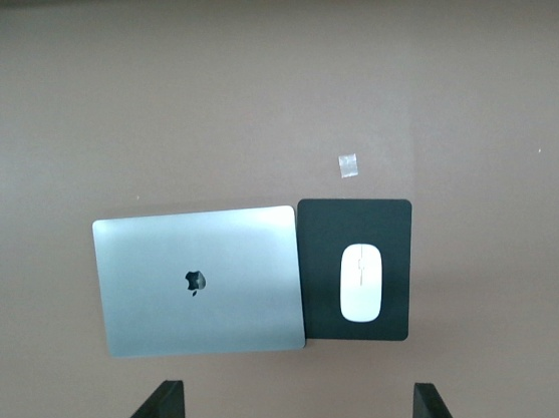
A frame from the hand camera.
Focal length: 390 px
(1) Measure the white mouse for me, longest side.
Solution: 11.3 cm
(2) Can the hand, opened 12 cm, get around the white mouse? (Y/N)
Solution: Y
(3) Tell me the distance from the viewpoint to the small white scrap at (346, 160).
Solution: 54.9 cm
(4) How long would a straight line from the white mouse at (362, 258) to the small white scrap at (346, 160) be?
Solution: 14.0 cm
